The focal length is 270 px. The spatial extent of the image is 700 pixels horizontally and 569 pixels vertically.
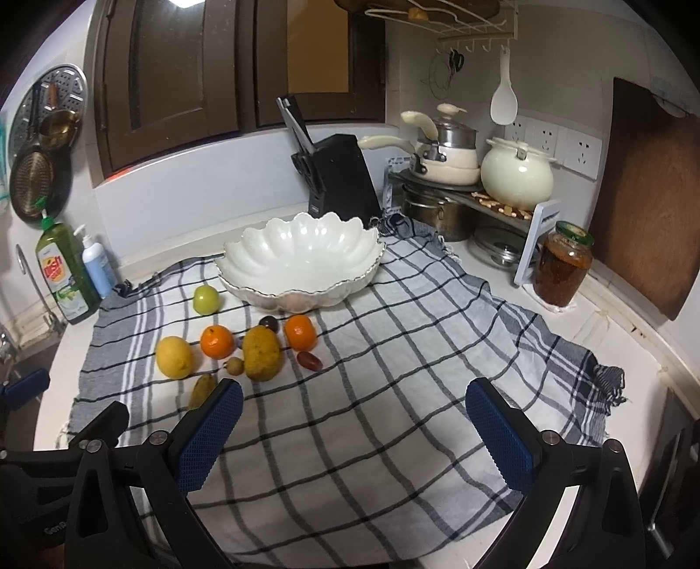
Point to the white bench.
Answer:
(621,346)

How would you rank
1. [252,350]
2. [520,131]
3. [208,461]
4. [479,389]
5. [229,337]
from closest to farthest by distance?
[208,461] → [479,389] → [252,350] → [229,337] → [520,131]

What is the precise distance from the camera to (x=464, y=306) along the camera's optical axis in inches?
16.13

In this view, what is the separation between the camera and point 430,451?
0.773 ft

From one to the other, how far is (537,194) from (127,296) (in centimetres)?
84.5

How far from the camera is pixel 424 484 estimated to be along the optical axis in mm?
207

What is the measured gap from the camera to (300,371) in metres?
0.32

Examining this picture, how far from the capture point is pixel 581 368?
0.29 m

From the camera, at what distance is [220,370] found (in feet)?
1.02

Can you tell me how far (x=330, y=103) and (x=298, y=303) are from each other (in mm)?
568

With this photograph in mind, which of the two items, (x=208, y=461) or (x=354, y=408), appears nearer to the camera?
(x=208, y=461)

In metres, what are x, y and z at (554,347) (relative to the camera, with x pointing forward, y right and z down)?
(0.329, 0.310, 0.073)

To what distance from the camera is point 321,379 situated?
311 millimetres

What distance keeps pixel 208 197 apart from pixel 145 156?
0.668 feet

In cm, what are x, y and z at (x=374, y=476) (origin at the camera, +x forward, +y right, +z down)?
(21.7, 2.0, 16.8)

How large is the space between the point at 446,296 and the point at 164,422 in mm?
454

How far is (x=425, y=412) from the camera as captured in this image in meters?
0.27
